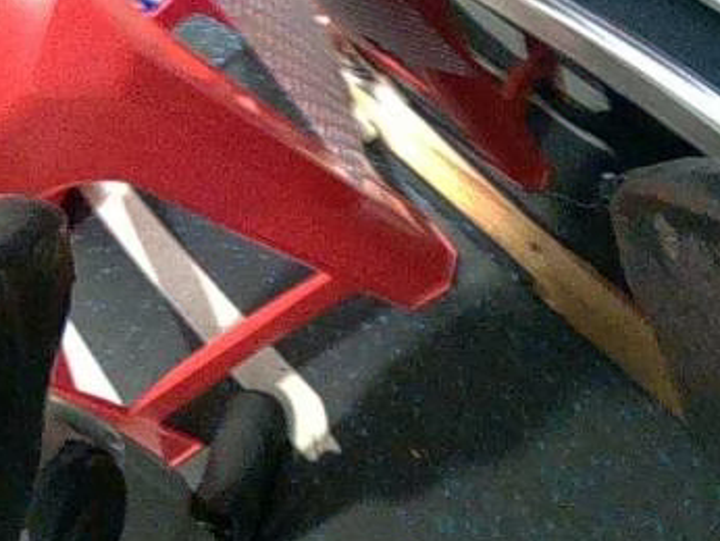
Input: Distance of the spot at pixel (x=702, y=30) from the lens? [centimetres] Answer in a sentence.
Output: I'd estimate 18.9 cm.
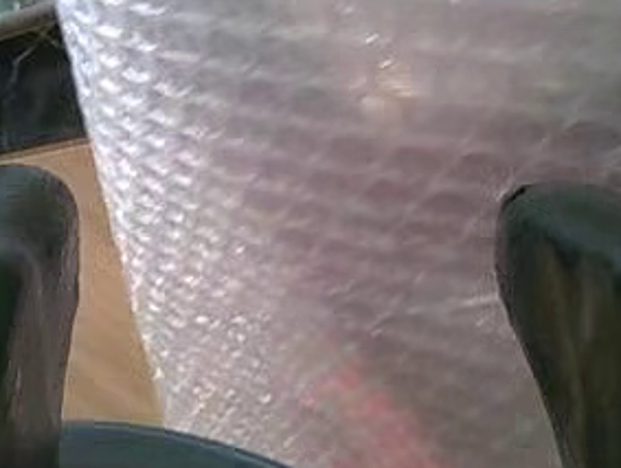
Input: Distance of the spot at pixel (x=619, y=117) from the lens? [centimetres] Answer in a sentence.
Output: I'd estimate 11.4 cm.
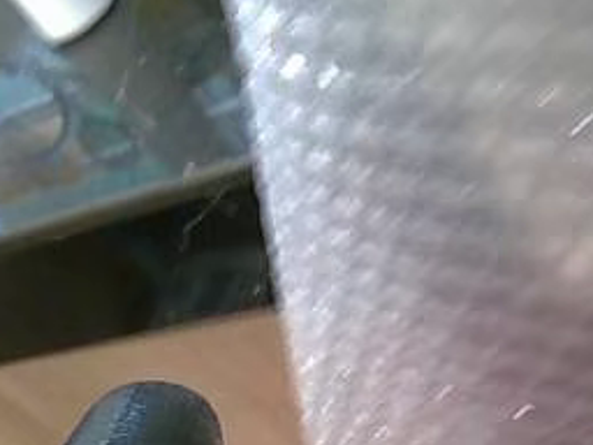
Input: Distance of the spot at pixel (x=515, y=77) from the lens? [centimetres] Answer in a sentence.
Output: I'd estimate 13.3 cm.
